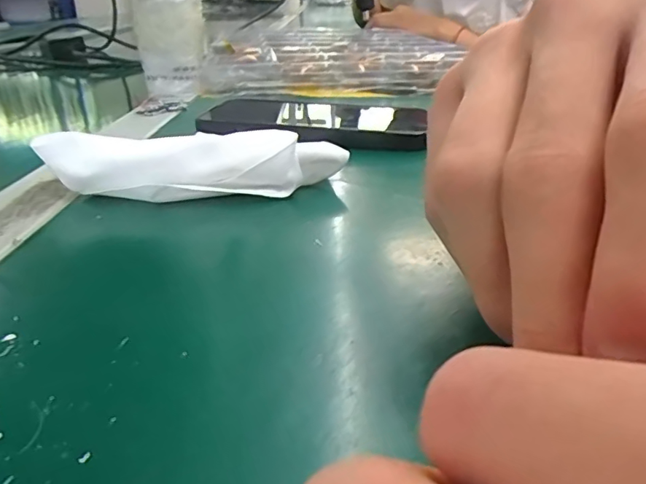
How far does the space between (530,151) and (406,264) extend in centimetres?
8.7

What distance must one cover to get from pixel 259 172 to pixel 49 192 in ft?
0.333

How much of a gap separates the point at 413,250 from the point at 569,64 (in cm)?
9.3

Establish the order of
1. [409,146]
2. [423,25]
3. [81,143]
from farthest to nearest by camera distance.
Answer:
[423,25] > [409,146] > [81,143]

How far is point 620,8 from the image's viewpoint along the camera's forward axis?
0.360 ft

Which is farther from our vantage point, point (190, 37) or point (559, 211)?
point (190, 37)

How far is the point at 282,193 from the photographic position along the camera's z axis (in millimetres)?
237

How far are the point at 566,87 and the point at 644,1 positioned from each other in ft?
0.083

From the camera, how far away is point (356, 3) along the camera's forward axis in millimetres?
991

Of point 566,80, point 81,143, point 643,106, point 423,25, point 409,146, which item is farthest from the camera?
point 423,25

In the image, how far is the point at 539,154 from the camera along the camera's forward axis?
0.099m

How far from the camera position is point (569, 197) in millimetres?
95

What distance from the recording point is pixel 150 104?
1.343ft

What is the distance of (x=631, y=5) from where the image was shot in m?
0.108

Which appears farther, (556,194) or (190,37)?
(190,37)

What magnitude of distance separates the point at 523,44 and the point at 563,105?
3.1 centimetres

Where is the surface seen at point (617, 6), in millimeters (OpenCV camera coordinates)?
(63, -50, 110)

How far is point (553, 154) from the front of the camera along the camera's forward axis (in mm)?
98

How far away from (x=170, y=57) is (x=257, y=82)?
7.7 cm

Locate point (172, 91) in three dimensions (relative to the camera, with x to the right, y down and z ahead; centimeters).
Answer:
(-13.3, -13.3, 45.7)

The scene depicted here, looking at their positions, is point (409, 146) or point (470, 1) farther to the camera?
point (470, 1)

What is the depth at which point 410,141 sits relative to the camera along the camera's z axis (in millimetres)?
304

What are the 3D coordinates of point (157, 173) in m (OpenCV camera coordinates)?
(-0.074, -0.031, 0.231)
